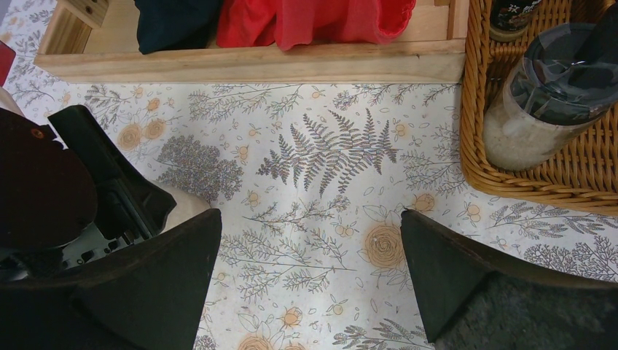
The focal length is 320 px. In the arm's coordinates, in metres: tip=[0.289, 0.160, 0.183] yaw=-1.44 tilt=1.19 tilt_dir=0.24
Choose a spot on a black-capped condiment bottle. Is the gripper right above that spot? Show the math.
Black-capped condiment bottle: pixel (520, 14)
Going straight down, the gripper lands at: (359, 245)
Error right in the picture ≈ 0.161 m
Error up in the picture ≈ 0.200 m
Picture right, in the arm's axes = (cos(yaw), sin(yaw)) = (cos(-1.44), sin(-1.44)) = (0.130, -0.991)
Picture up, in the arm's axes = (-sin(yaw), cos(yaw)) = (0.991, 0.130)
Move = error right × picture right + error up × picture up = 0.161 × (0.130, -0.991) + 0.200 × (0.991, 0.130) = (0.219, -0.134) m
New position = tip + move = (0.289, 0.160) + (0.219, -0.134) = (0.508, 0.026) m
Distance to move = √(0.219² + (-0.134)²) = 0.257 m
Lined up (within 0.02 m)? 0.257 ≥ 0.02, so no
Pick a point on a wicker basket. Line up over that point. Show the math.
Wicker basket: pixel (591, 153)
Going straight down, the gripper lands at: (359, 245)
Error right in the picture ≈ 0.207 m
Error up in the picture ≈ 0.075 m
Picture right, in the arm's axes = (cos(yaw), sin(yaw)) = (cos(-1.44), sin(-1.44)) = (0.130, -0.991)
Picture up, in the arm's axes = (-sin(yaw), cos(yaw)) = (0.991, 0.130)
Move = error right × picture right + error up × picture up = 0.207 × (0.130, -0.991) + 0.075 × (0.991, 0.130) = (0.101, -0.195) m
New position = tip + move = (0.289, 0.160) + (0.101, -0.195) = (0.390, -0.035) m
Distance to move = √(0.101² + (-0.195)²) = 0.220 m
Lined up to begin with (within 0.02 m)? 0.220 ≥ 0.02, so no
